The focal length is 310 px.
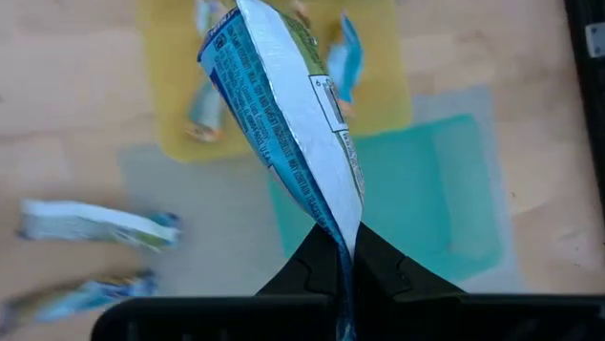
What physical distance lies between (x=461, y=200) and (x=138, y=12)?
45.8 cm

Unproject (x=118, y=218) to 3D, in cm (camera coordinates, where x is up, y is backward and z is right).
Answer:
(-4.5, -29.0, -17.2)

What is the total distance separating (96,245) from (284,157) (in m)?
0.311

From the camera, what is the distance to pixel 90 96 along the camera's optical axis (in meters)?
0.307

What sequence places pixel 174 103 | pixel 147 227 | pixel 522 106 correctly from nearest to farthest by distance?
pixel 147 227 → pixel 174 103 → pixel 522 106

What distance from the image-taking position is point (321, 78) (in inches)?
3.69

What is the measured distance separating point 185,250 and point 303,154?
0.292 meters

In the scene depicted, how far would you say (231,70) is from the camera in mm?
86

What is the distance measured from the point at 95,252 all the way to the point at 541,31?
0.677 metres

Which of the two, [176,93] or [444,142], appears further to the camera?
[444,142]

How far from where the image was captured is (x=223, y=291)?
342 millimetres

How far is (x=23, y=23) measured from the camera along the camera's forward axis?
0.963ft

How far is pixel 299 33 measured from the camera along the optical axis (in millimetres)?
94

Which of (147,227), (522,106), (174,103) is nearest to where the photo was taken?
(147,227)

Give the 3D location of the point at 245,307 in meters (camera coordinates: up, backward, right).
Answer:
(-0.016, -0.035, -0.006)

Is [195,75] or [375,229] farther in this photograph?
[375,229]

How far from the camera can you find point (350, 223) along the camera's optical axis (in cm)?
8.7

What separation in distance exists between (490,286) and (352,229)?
1.540ft

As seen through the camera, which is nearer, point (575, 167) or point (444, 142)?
point (444, 142)

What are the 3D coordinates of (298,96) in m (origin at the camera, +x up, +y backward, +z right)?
(0.020, -0.086, -0.001)

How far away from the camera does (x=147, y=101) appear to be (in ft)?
1.056

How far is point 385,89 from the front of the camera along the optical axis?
401 mm

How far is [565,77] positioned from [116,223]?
66.4 cm
